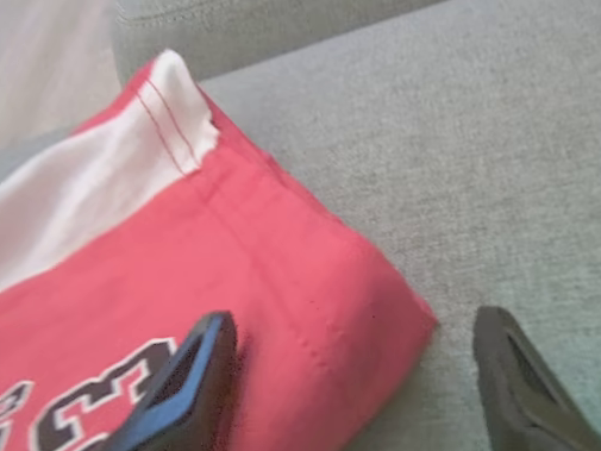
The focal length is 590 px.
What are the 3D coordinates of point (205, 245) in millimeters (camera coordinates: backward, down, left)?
(-147, 5, 23)

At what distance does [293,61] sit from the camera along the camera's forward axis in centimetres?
22.2

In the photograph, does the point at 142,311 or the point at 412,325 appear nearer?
the point at 412,325

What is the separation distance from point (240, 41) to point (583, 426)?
0.340 m

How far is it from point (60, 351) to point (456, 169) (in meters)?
0.105

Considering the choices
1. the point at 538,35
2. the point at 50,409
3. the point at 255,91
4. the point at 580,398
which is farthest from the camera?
the point at 255,91

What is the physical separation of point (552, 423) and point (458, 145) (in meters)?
0.090

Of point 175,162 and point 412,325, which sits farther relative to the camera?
point 175,162

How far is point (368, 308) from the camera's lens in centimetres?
10.8

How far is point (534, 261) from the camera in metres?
0.120

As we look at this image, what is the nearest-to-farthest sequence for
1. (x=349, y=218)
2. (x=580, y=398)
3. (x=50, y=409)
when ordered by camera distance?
(x=580, y=398) < (x=50, y=409) < (x=349, y=218)

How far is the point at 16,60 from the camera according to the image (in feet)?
4.272

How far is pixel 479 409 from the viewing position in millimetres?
104

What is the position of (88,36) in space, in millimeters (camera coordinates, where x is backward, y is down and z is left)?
(-1226, -370, 415)

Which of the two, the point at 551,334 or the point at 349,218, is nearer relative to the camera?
the point at 551,334

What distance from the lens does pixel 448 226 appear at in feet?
0.444

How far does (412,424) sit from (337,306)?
0.027m

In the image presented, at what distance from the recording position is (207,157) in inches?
6.81

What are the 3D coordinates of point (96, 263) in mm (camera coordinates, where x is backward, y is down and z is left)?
(-162, 11, 54)

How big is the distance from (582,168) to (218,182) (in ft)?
0.301

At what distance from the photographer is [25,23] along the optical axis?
140.0 cm

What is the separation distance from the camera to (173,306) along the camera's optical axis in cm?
13.5
